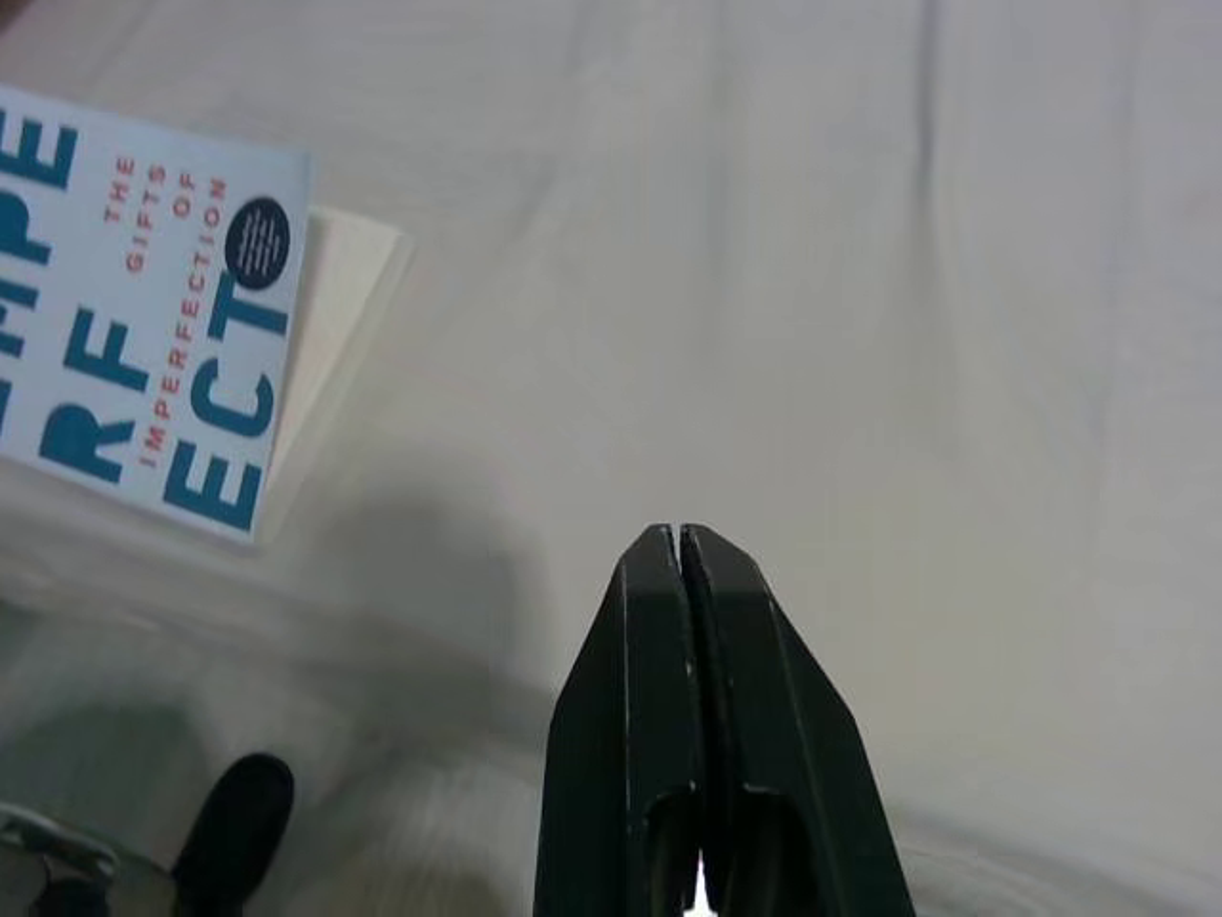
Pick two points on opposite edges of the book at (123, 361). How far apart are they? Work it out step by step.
True size: about 14.9 cm
Edges: (103, 493), (159, 128)
Size in pixels = sqrt((159 - 103)^2 + (493 - 128)^2) = 369 px
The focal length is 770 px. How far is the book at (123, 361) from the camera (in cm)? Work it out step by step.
Depth = focal length * true size / size in pixels = 770 * 14.9 / 369 = 31.1 cm
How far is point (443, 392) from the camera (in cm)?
31.5
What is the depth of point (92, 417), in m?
0.307
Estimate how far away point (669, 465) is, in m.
0.307
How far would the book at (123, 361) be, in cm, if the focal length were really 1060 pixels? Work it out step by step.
Depth = focal length * true size / size in pixels = 1060 * 14.9 / 369 = 42.8 cm
